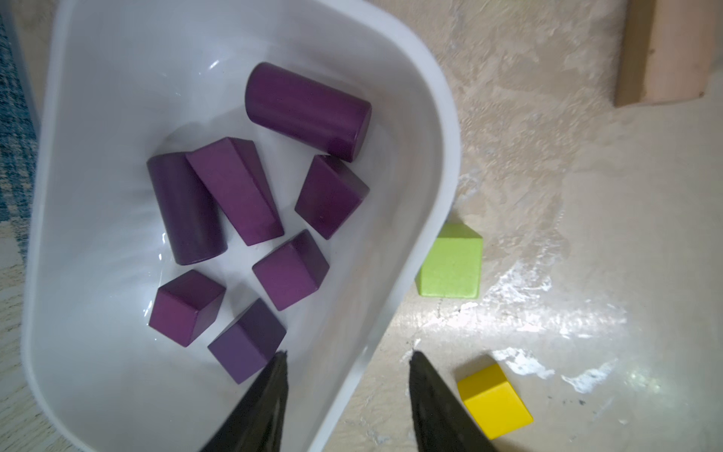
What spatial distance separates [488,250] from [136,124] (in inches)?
8.10

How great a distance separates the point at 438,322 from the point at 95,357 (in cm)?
21.7

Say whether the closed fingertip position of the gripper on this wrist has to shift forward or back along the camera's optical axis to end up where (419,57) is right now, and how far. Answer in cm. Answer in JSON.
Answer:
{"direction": "back", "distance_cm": 1.7}

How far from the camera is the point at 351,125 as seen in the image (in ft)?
0.396

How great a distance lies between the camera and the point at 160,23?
117 mm

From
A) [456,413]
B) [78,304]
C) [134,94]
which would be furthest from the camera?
[78,304]

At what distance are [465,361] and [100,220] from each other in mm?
230

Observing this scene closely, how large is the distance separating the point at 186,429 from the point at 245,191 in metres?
0.151

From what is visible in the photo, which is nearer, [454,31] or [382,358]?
[454,31]

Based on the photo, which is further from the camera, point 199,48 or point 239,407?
point 199,48

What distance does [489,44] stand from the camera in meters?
0.129

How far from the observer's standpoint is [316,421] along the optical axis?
11.9 centimetres

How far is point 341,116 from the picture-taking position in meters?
0.121

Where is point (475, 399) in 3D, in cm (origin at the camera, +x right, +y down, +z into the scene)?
(7.6, 10.1, 15.1)

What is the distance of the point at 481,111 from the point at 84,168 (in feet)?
0.655

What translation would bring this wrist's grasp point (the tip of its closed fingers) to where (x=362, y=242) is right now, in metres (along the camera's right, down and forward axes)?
(0.008, -0.036, 0.065)

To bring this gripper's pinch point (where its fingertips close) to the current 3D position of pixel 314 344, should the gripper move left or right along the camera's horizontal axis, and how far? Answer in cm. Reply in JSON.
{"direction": "left", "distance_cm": 2.5}

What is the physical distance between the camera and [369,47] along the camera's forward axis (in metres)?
0.090

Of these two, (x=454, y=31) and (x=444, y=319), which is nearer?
(x=454, y=31)

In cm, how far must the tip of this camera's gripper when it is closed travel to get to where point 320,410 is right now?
4.4

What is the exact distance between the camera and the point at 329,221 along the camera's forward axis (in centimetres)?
13.9

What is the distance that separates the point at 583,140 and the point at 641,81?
2.8 centimetres

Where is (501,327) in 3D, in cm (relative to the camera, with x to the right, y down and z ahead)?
(9.4, 6.3, 15.5)

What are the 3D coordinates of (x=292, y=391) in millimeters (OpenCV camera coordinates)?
(-41, 118, 184)

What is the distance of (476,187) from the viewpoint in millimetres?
143

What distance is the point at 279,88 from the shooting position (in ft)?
0.405

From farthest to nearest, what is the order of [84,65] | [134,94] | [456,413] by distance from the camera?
[134,94] > [84,65] > [456,413]
